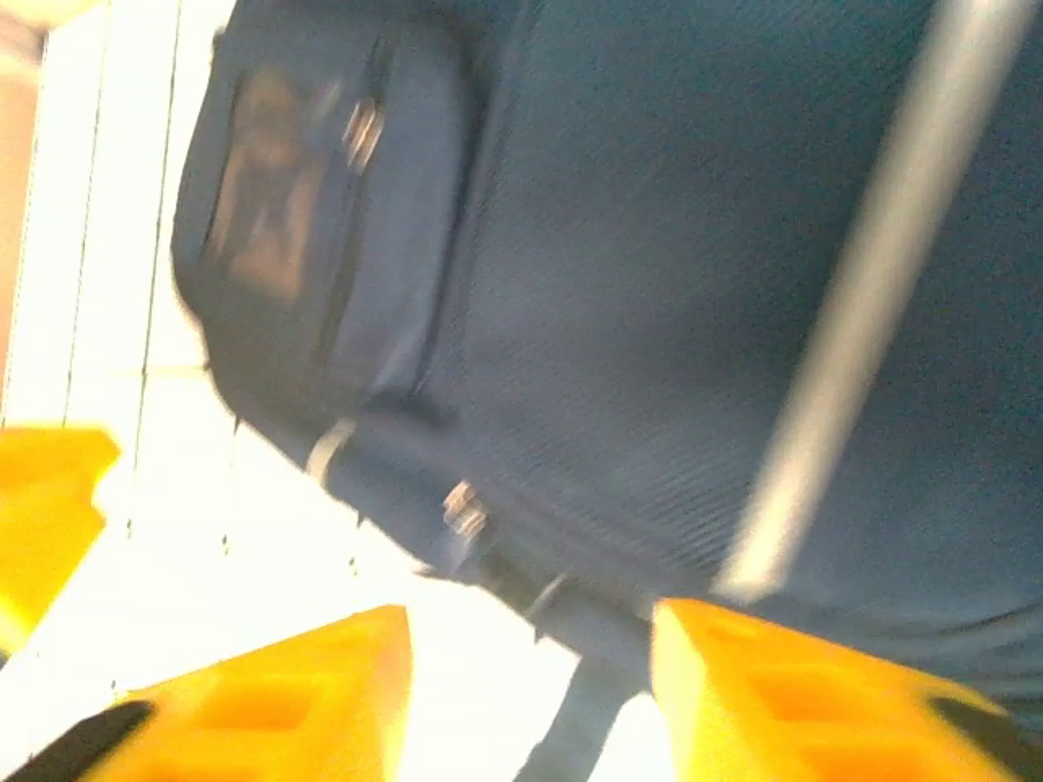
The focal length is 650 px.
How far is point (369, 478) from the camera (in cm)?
24.7
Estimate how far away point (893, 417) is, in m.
0.12
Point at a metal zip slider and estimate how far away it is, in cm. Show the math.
Location: (465, 517)
Edge pixels: (448, 494), (483, 529)
Size in the image = sqrt((483 - 448)**2 + (529 - 494)**2) = 49 px
Real size ~ 1.7 cm
Distance from the camera = focal length * real size / size in the image = 650 * 1.7 / 49 = 22.6 cm
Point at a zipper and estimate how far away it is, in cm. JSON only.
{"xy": [364, 129], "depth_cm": 21.1}
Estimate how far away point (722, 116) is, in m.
0.15
